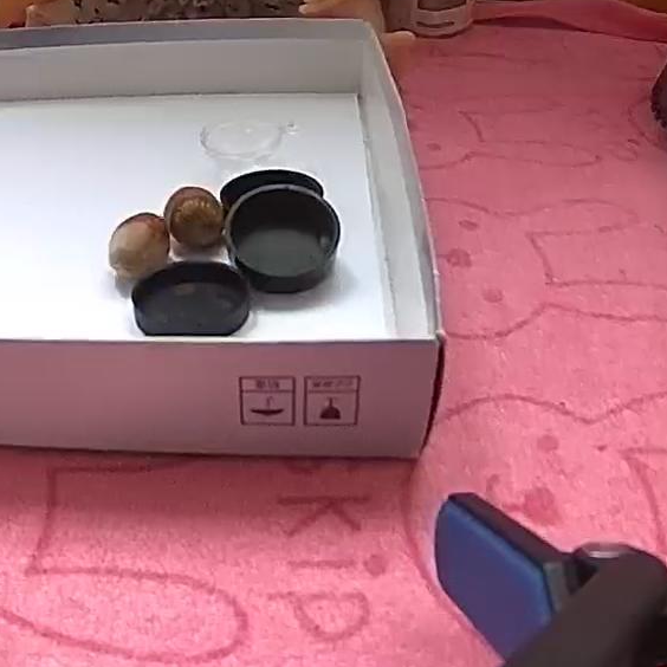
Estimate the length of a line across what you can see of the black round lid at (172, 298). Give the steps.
Physical span ≈ 3.4 cm
Edges: (131, 298), (250, 298)
Span in the image = 250 - 131 = 119 px
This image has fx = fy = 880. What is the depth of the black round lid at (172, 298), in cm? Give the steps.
Depth = focal length * physical span / span in the image = 880 * 3.4 / 119 = 25.1 cm
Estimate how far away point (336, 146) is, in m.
0.336
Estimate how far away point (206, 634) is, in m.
0.166
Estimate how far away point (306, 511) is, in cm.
19.1
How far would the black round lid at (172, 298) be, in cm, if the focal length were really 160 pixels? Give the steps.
Depth = focal length * physical span / span in the image = 160 * 3.4 / 119 = 4.6 cm
